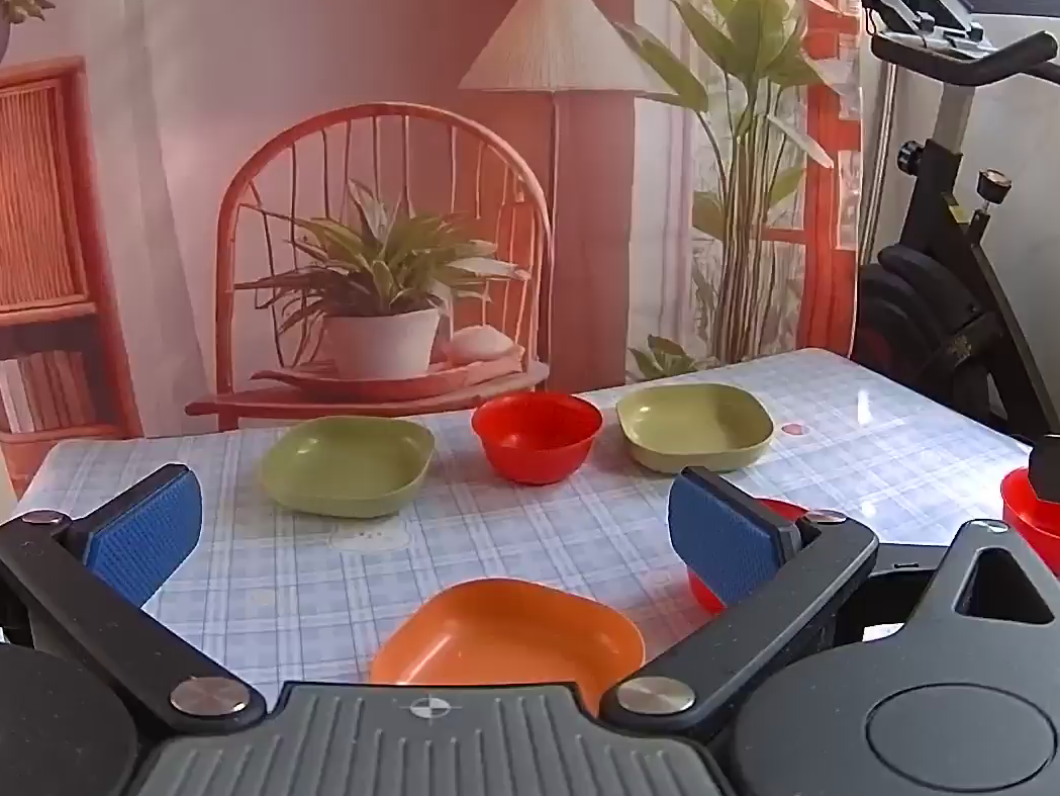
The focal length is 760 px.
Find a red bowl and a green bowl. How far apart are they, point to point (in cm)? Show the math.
Red bowl: at (533, 420), depth ≈ 70.0 cm
Green bowl: at (330, 465), depth ≈ 67.7 cm
Difference across the image ≈ 19.1 cm
Depth difference = 70.0 − 67.7 = 2.3 cm
Total distance = √(difference across the image² + depth difference²) = √(19.1² + 2.3²) = 19.2 cm
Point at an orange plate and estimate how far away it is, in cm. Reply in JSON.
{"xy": [487, 629], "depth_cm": 44.8}
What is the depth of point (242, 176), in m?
0.834
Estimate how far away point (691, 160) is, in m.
0.937
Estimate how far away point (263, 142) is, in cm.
82.7
